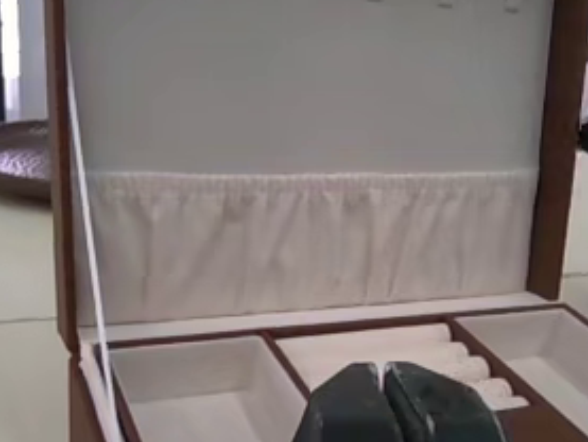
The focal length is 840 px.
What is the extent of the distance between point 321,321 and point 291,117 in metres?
0.08

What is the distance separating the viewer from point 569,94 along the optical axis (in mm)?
381

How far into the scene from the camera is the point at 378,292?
0.37 m

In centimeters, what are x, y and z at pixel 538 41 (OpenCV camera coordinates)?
(11.0, -8.0, 38.2)

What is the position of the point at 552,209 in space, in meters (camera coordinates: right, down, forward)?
(0.121, -0.005, 0.391)

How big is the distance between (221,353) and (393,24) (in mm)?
153

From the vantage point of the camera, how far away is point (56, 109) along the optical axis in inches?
11.69

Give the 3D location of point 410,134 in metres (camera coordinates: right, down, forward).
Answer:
(0.051, -0.037, 0.366)

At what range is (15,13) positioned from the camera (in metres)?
0.81

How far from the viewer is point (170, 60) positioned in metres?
0.32

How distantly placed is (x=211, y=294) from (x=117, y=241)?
45 millimetres

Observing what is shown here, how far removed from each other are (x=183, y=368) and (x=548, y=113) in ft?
0.67

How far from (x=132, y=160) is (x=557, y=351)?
210mm

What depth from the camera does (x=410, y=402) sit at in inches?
3.16

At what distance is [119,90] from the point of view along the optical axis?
1.036 ft

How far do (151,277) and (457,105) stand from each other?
0.15 m

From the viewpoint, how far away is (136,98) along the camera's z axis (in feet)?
1.05

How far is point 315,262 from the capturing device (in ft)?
1.18
